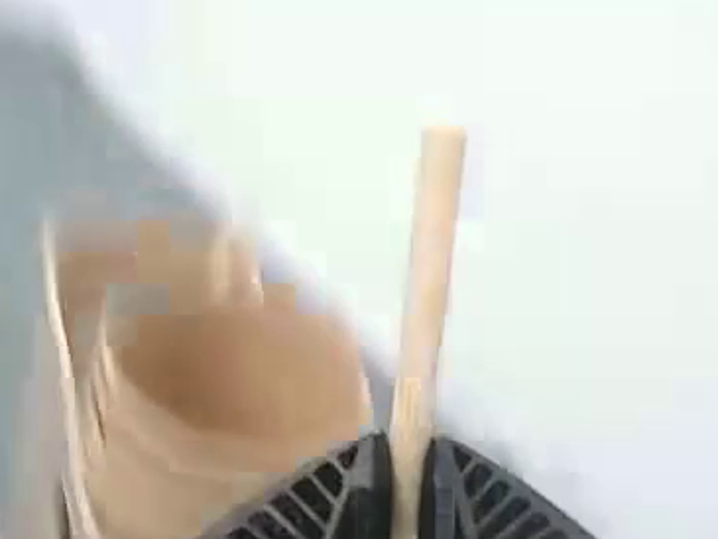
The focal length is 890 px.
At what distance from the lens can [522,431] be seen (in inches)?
21.02

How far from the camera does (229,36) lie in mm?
598

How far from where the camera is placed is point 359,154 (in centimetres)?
55.7

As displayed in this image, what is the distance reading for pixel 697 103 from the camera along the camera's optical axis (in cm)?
42.1

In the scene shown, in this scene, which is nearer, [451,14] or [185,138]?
[451,14]

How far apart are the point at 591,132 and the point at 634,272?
77 mm

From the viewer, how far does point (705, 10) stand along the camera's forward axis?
1.342 ft

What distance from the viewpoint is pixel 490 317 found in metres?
0.528

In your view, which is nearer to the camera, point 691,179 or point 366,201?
point 691,179

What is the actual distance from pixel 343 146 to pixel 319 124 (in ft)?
0.071

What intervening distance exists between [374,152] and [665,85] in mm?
186

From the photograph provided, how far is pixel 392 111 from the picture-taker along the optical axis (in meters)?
0.533

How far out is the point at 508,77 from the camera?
482 millimetres

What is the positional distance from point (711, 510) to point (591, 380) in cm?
9.3

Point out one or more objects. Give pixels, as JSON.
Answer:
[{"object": "chopstick", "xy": [429, 264]}]

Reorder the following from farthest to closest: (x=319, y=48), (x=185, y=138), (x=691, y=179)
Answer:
(x=185, y=138)
(x=319, y=48)
(x=691, y=179)

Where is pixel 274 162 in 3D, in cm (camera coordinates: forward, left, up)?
(60.3, 5.6, 7.1)

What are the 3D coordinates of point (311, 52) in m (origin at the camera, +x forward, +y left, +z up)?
(0.558, 0.029, 0.134)
